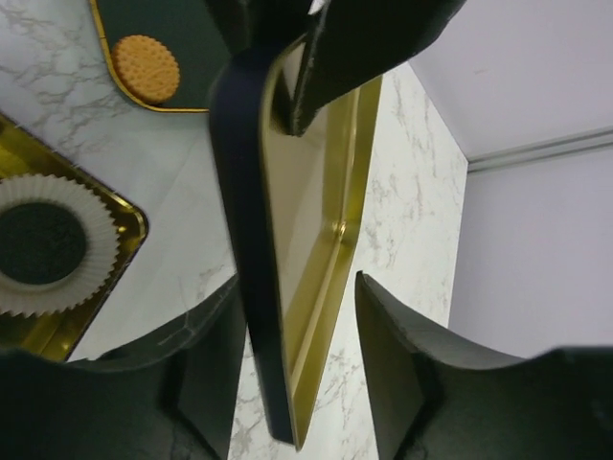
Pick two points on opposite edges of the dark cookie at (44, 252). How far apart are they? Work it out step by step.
True size ≈ 4.6 cm
Opposite edges: (44, 202), (44, 283)
Size in the image = 283 − 202 = 81 px
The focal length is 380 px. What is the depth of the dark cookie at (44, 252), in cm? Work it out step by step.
Depth = focal length × true size / size in the image = 380 × 4.6 / 81 = 21.6 cm
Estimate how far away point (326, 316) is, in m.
0.244
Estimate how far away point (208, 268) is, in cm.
30.6
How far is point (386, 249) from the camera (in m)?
0.509
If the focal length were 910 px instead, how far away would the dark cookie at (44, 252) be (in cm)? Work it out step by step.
Depth = focal length × true size / size in the image = 910 × 4.6 / 81 = 51.7 cm
